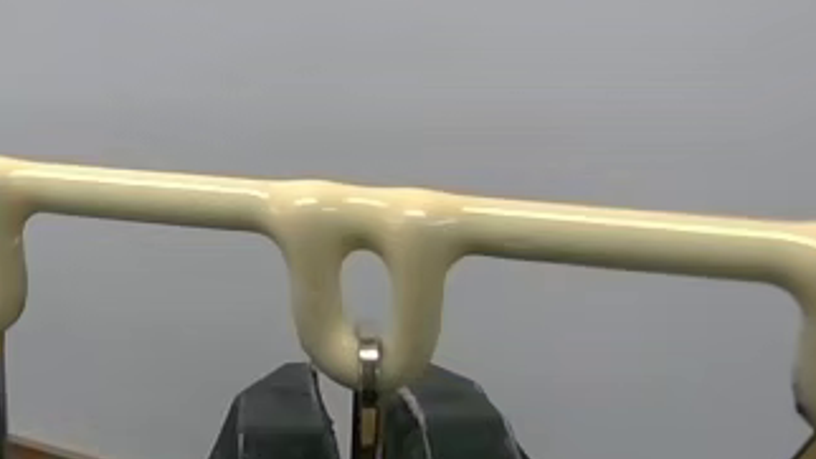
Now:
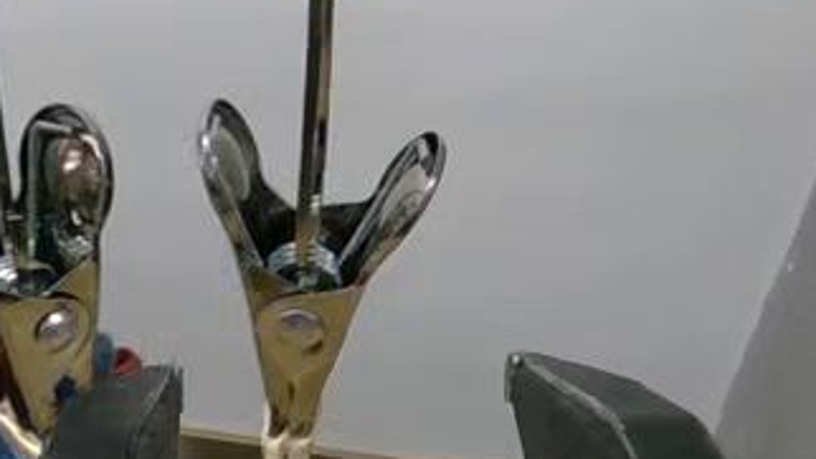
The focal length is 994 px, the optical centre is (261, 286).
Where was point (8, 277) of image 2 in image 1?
moved
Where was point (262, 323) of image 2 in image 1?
moved
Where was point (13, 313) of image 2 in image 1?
moved
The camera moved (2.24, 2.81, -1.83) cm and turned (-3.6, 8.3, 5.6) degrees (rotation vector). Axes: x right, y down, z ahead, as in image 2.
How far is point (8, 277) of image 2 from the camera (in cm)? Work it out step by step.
Same point in image 1: it moved, so can't triangulate
Depth by eye ≈ 14.3 cm
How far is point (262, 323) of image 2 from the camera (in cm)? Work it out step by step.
Same point in image 1: it moved, so can't triangulate
Depth by eye ≈ 14.6 cm
